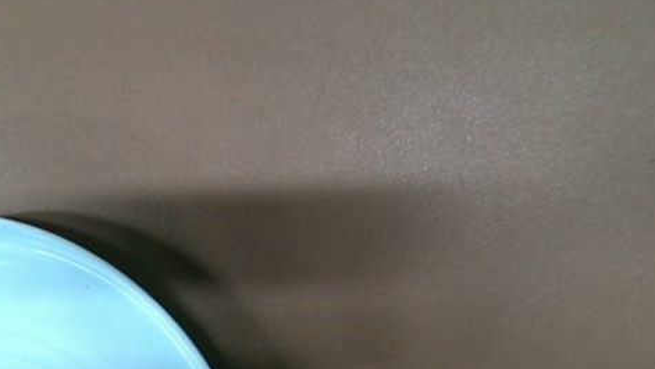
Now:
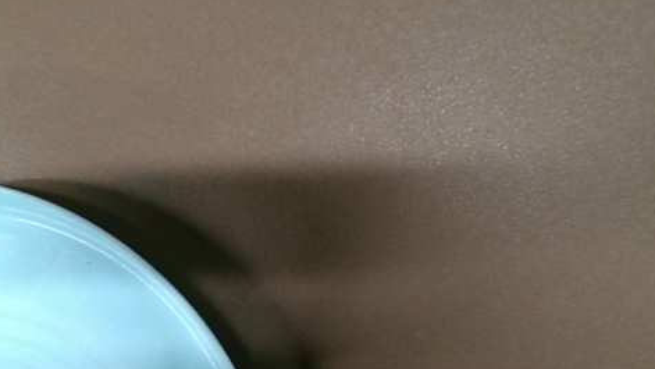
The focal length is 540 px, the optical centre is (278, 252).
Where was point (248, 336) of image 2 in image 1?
[231, 352]
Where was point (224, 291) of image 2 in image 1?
[210, 312]
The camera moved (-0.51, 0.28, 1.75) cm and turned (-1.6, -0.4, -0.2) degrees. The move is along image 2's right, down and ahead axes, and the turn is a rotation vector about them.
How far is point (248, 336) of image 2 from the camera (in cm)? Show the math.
In image 1: (231, 352)
Lens distortion: small
Without the rotation = (231, 352) rotated by (1.6, 0.4, 0.2) degrees = (235, 336)
Parallax in x = 235 - 248 = -13 px
Pixels from centre = 235 - 278 = -43 px
Depth = (focal length * move right - pixels from centre * move ahead) / parallax = (540 * (-0.51) - (-43) * 1.75) / (-13) = (-275.4 - (-75.25)) / (-13) = -200.15 / (-13) = 15.4 cm
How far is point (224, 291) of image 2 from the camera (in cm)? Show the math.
In image 1: (210, 312)
Lens distortion: small
Without the rotation = (210, 312) rotated by (1.6, 0.4, 0.2) degrees = (214, 297)
Parallax in x = 214 - 224 = -10 px
Pixels from centre = 214 - 278 = -64 px
Depth = (focal length * move right - pixels from centre * move ahead) / parallax = (540 * (-0.51) - (-64) * 1.75) / (-10) = (-275.4 - (-112)) / (-10) = -163.4 / (-10) = 16.3 cm
